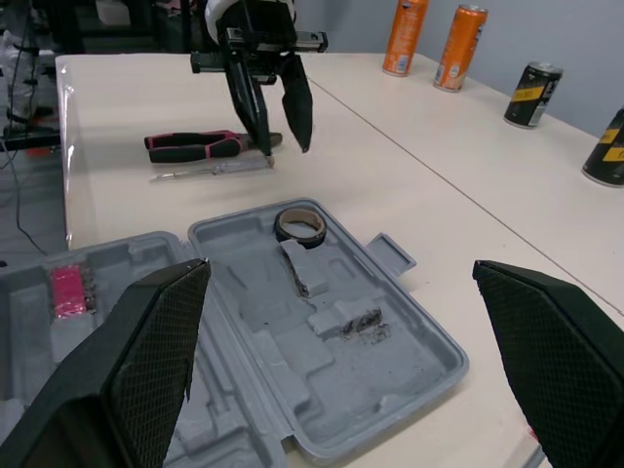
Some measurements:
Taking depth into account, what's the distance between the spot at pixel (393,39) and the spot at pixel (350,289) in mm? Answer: approx. 612 mm
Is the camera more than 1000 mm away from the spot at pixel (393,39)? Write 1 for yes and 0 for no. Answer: 0
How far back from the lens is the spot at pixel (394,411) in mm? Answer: approx. 200 mm
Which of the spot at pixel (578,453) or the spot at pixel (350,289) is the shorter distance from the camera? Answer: the spot at pixel (578,453)
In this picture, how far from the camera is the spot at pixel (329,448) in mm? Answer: approx. 184 mm
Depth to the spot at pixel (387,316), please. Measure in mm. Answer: approx. 261 mm
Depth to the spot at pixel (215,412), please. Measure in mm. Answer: approx. 194 mm
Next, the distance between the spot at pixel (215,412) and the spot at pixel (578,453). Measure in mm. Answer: approx. 170 mm
